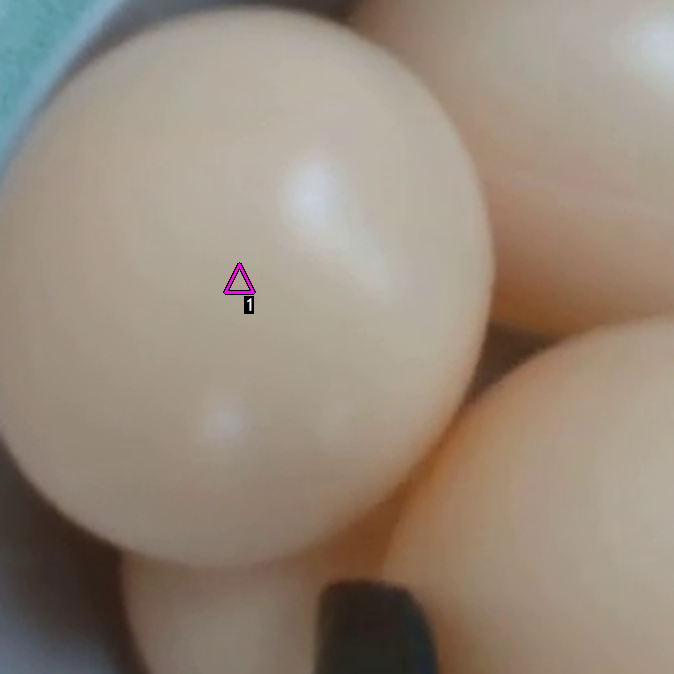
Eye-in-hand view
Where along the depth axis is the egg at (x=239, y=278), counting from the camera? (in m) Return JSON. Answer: {"estimate_m": 0.111}
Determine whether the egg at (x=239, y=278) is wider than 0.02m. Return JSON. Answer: {"estimate": true}
